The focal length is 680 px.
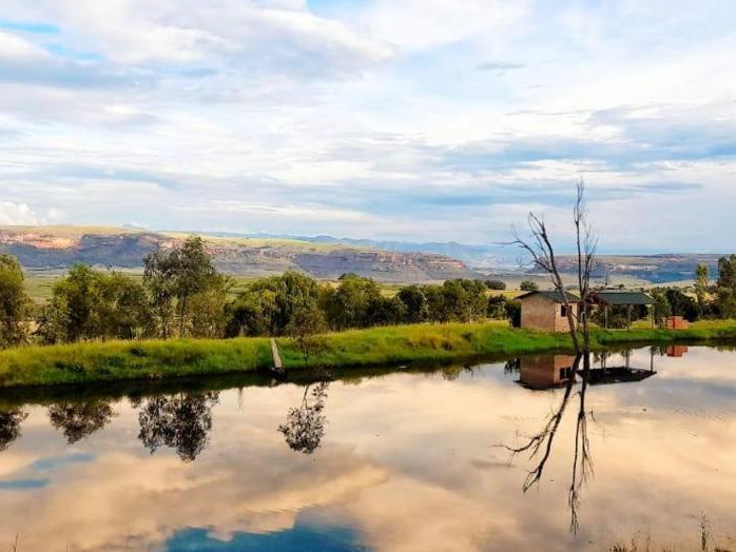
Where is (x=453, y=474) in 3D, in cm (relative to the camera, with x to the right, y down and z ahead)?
(314, 717, 2442)

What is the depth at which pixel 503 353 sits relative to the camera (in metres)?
58.8

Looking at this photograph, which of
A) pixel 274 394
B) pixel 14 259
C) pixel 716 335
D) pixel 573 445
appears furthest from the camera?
pixel 716 335

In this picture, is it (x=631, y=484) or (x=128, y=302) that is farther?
(x=128, y=302)

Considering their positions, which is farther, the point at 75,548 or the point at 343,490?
the point at 343,490

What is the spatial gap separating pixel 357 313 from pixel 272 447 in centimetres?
4454

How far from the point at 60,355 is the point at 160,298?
46.8ft

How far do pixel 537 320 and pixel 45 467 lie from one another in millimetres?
53956

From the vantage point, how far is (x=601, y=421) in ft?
105

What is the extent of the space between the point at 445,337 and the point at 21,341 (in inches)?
1249

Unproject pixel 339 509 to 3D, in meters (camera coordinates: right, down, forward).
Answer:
(-0.83, 7.20, 21.20)

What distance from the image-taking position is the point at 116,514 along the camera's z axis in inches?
836

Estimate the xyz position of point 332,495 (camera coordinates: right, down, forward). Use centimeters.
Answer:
(-109, 719, 2249)

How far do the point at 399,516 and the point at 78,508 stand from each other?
996 cm

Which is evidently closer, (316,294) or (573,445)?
(573,445)

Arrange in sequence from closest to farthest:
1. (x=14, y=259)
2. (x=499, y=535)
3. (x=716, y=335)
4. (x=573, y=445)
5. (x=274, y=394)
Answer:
(x=499, y=535) < (x=573, y=445) < (x=274, y=394) < (x=14, y=259) < (x=716, y=335)

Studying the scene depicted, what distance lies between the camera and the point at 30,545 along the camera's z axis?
62.5 ft

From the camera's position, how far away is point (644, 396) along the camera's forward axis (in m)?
38.5

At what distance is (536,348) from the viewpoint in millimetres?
60112

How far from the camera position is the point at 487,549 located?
17.5 meters

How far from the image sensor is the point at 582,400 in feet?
124

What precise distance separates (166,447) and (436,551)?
1521cm

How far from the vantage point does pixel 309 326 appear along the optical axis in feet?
182
